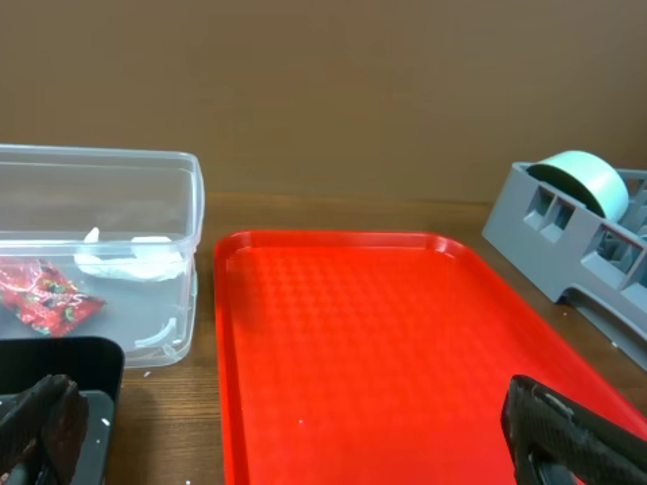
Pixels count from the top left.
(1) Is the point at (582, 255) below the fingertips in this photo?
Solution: no
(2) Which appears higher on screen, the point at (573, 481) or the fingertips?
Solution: the fingertips
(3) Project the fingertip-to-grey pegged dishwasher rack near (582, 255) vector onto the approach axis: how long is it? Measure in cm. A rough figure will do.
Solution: 31
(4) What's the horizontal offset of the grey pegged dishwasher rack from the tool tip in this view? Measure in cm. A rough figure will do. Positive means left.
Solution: -29
